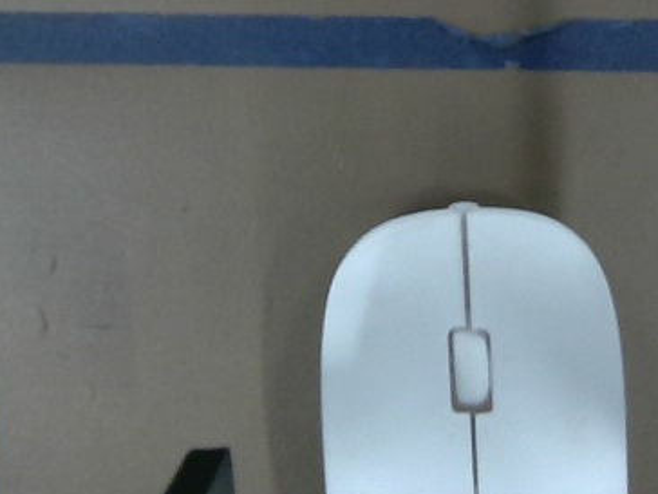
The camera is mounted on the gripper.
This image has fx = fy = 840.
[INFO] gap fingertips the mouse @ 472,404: 13 mm
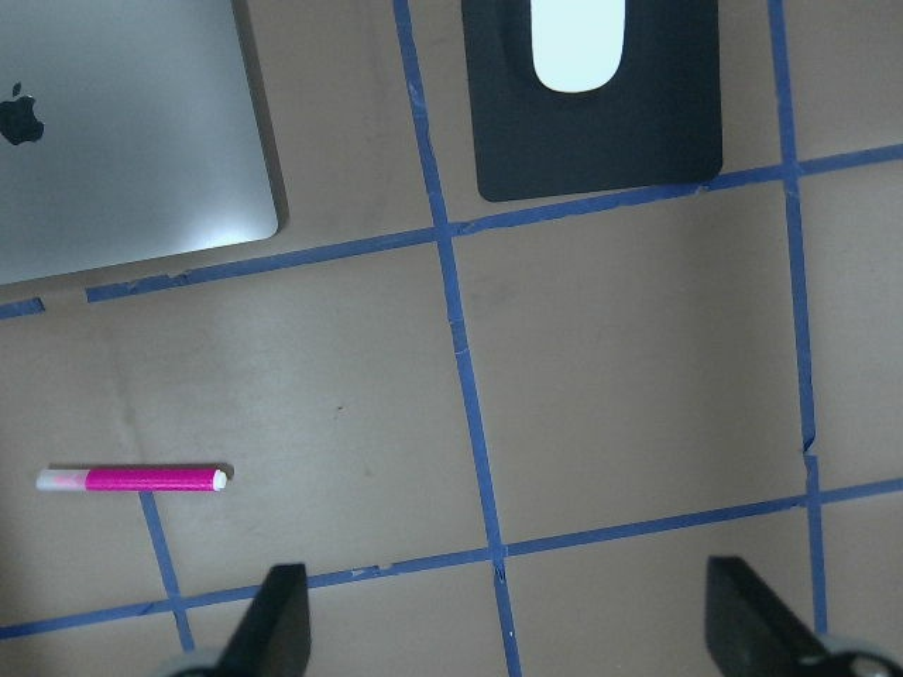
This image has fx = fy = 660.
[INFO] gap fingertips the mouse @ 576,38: 358 mm
